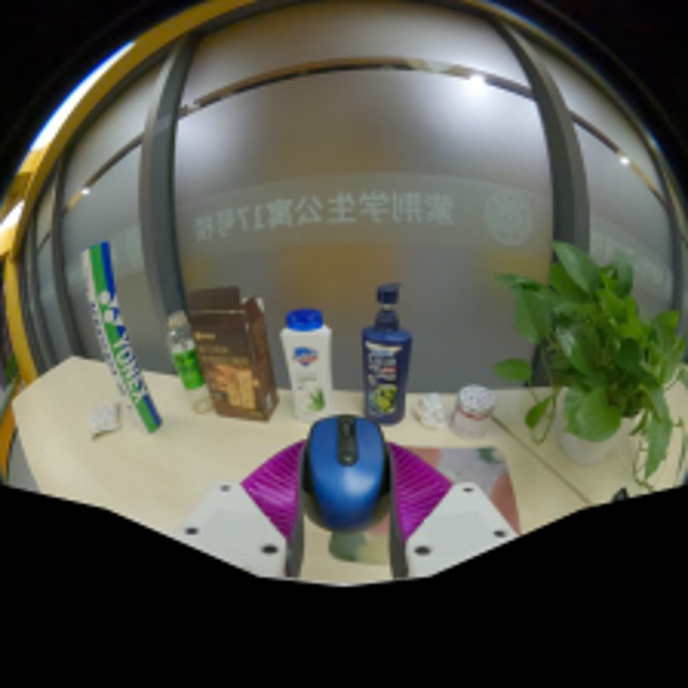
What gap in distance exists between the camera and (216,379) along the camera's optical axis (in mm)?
447

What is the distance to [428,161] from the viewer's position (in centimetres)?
42.0

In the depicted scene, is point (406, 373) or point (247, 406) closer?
point (406, 373)

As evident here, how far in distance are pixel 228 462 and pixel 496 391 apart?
1.813 feet

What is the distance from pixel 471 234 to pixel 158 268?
72.4cm

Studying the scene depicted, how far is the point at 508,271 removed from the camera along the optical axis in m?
0.496

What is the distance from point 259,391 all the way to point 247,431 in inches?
3.36

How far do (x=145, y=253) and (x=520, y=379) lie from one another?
2.683 ft

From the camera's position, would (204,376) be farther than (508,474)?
Yes

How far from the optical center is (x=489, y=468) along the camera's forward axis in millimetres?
343

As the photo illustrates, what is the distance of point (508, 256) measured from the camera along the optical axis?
1.578 ft

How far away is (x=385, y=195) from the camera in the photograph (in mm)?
469

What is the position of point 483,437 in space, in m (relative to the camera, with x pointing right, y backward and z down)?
(0.245, -0.407, 0.167)

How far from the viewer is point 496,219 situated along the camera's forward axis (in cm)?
45.0

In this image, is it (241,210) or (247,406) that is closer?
(247,406)

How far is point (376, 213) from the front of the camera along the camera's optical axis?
490 mm

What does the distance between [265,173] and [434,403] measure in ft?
1.882

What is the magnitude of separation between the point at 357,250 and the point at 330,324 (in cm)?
18.0

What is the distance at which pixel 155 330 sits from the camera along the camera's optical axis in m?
0.682

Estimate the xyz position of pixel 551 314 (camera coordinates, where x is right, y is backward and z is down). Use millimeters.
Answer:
(292, -293, -40)

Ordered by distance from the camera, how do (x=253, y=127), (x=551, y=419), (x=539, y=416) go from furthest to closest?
(x=253, y=127) → (x=551, y=419) → (x=539, y=416)

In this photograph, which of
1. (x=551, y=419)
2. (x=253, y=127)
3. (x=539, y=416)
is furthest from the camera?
(x=253, y=127)

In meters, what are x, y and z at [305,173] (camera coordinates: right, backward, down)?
(-0.079, -0.465, -0.345)
